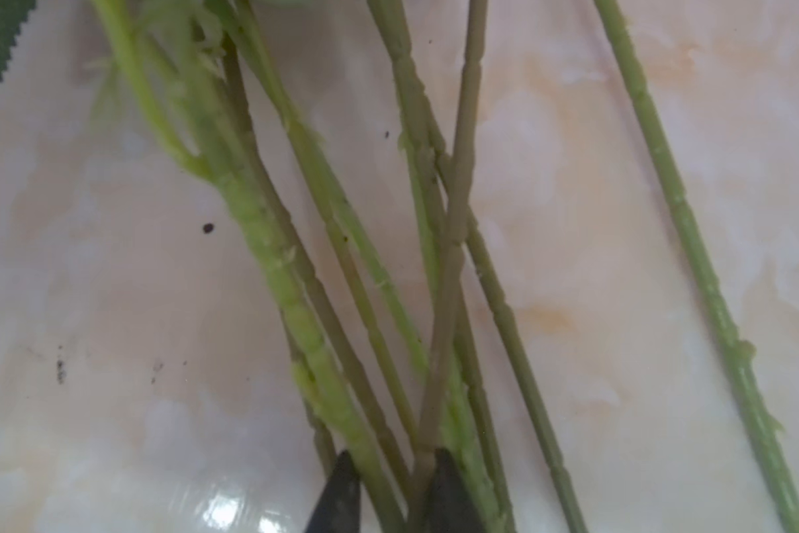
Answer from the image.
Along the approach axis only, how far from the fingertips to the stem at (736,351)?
0.025 m
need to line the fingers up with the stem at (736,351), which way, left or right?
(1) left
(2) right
2
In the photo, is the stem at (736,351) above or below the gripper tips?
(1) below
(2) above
2
